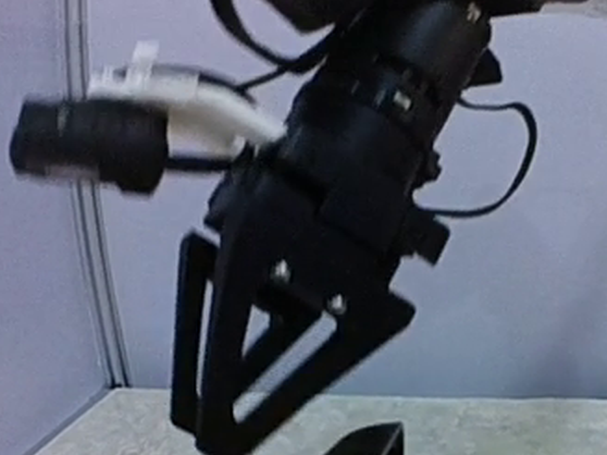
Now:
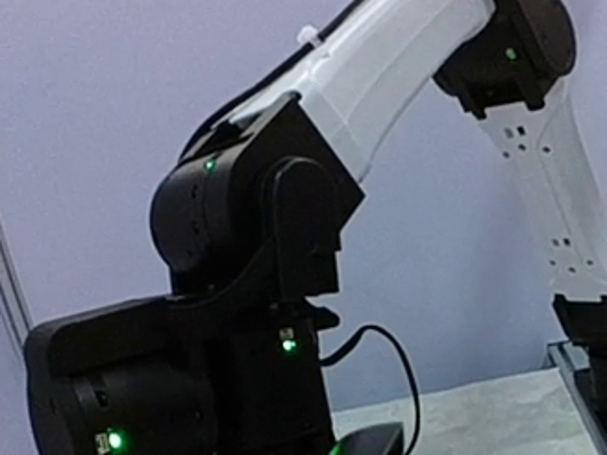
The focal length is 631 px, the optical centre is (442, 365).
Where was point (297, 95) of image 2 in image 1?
moved
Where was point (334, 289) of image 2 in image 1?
moved
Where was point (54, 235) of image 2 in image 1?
hidden
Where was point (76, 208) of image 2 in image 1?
hidden
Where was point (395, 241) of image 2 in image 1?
[499, 241]
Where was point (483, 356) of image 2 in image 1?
[558, 372]
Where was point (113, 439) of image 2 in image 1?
moved
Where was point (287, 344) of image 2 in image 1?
moved
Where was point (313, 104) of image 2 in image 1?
moved
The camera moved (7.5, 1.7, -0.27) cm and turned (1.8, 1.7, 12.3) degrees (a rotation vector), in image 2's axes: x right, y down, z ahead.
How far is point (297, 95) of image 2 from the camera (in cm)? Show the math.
Match in image 1: it moved, so can't triangulate
Estimated depth ≈ 23.6 cm
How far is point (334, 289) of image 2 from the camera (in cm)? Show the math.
Match in image 1: it moved, so can't triangulate
Estimated depth ≈ 24.5 cm
